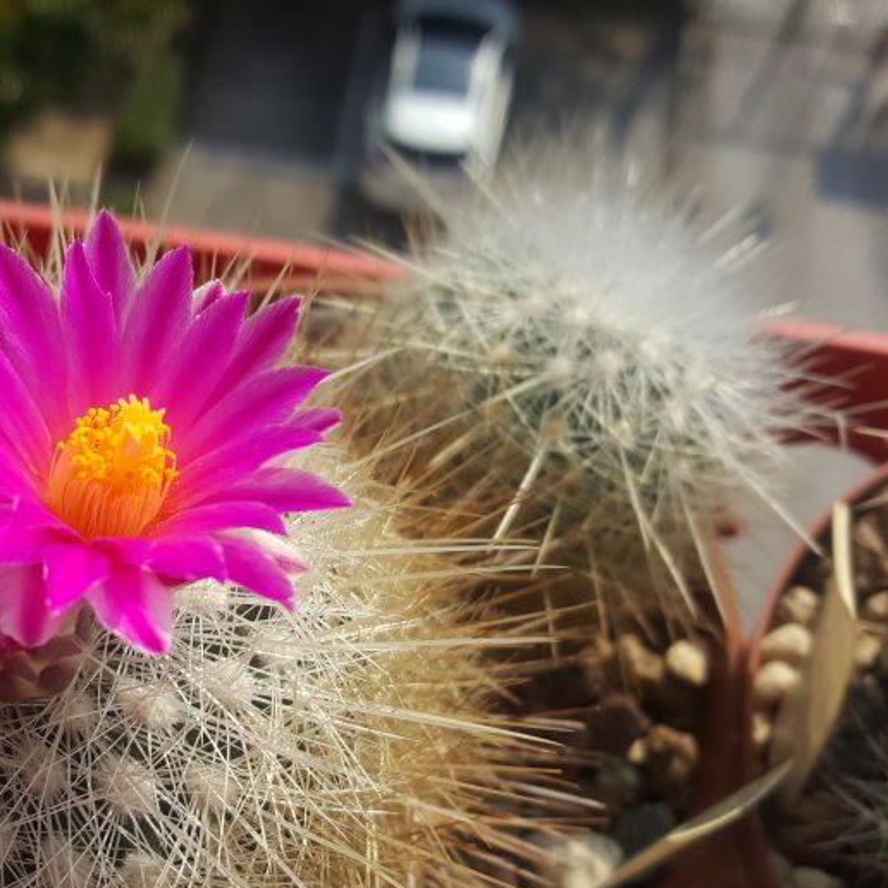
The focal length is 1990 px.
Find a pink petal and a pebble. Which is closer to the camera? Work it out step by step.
Pink petal: at (88, 336), depth: about 15.3 cm
Pebble: at (575, 864), depth: about 21.5 cm
Comparison: 15.3 < 21.5
Closer: pink petal
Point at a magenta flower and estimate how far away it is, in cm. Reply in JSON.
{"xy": [107, 437], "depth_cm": 14.9}
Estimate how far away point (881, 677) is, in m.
0.21
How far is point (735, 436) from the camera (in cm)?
21.2
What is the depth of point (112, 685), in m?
0.16
